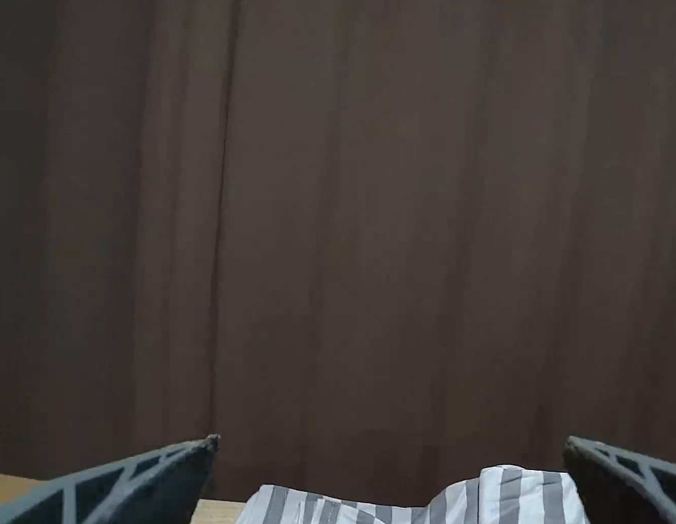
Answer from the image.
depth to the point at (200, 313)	36.3 in.
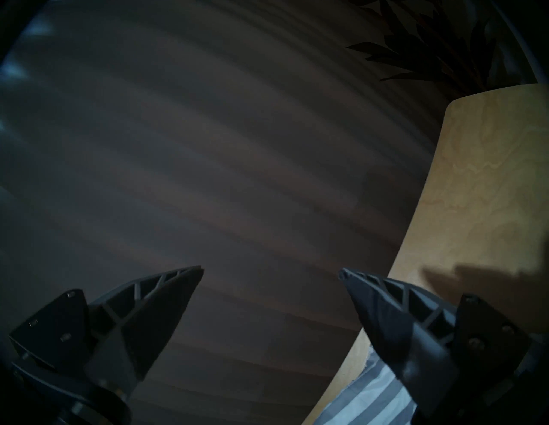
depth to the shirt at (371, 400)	6.9 in.
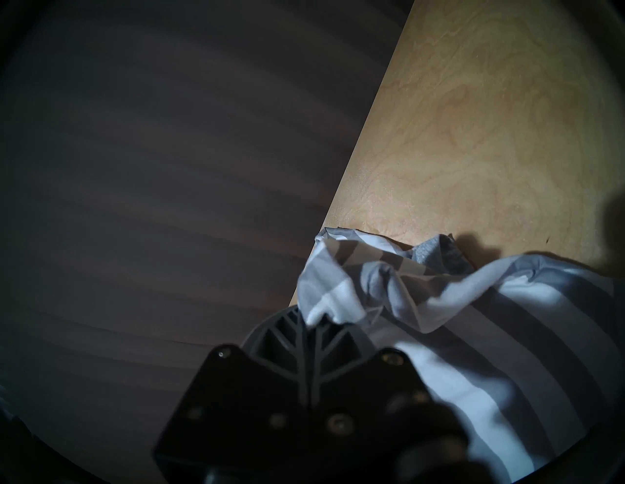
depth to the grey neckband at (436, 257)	5.9 in.
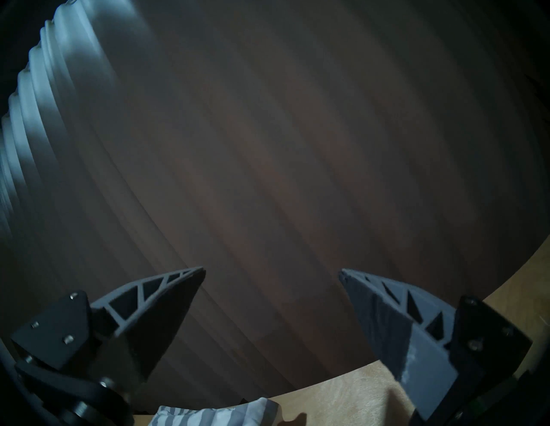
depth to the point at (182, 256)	32.7 in.
